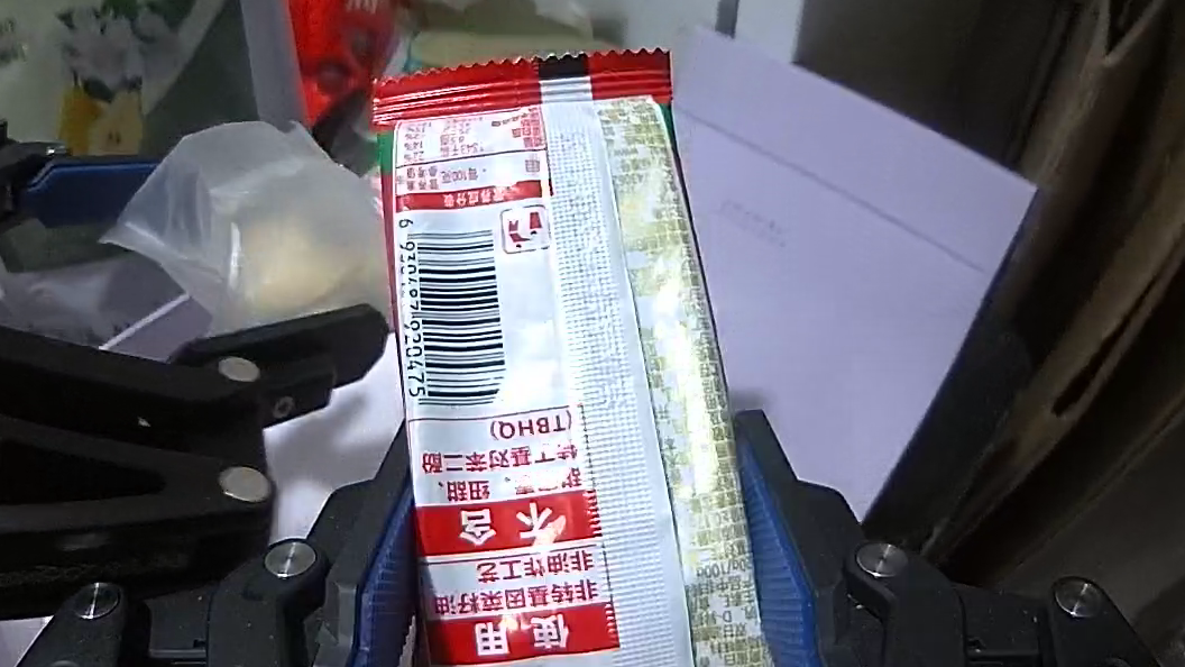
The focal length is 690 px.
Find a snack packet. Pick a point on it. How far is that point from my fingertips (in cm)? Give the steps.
Where the fingertips would meet: pixel (593, 431), depth ~ 12.9 cm
Snack packet: pixel (591, 663), depth ~ 8.2 cm
Ahead = object depth - fingertip depth = 8.2 - 12.9 = -4.7 cm
Right of the fingertips ~ -0.1 cm
Down from the fingertips ~ 2.1 cm
Total distance = sqrt(ahead**2 + right**2 + down**2) = sqrt((-4.7)**2 + (-0.1)**2 + 2.1**2) = 5.1 cm
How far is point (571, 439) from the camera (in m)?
0.10
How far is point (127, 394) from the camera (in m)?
0.09
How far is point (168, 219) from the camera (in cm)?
14.9
